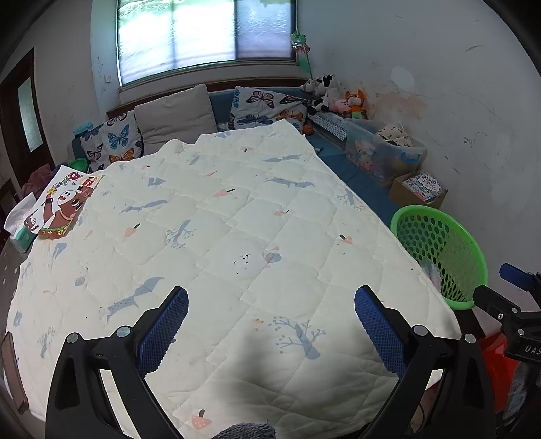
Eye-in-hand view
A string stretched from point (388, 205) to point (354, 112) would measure 80.0 cm.
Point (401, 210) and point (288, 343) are 36.3 cm apart.
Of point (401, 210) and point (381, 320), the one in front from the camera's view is point (381, 320).
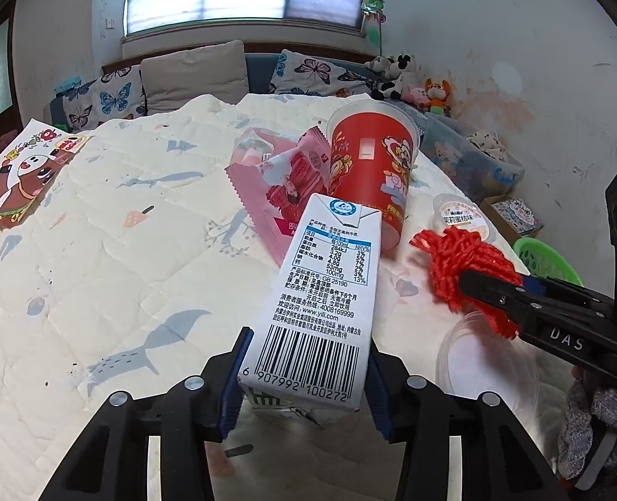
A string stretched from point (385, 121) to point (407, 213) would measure 10.2 cm.
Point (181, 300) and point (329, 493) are 14.7 cm apart.
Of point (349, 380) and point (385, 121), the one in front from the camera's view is point (349, 380).
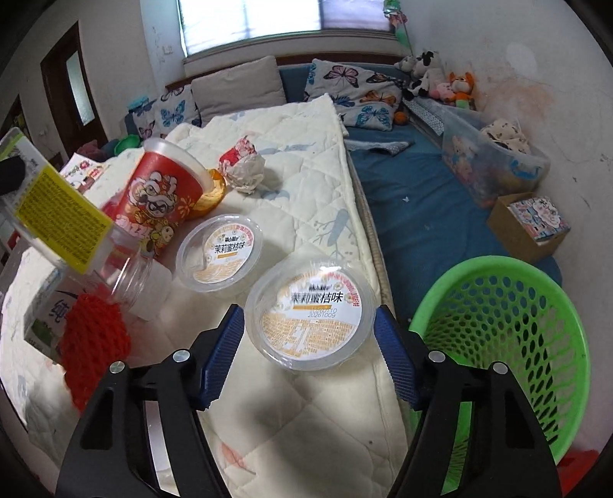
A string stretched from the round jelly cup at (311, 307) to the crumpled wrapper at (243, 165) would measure 16.6 cm.
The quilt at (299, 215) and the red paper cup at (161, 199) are 12.9 cm apart.
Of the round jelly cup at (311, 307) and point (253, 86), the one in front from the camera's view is the round jelly cup at (311, 307).
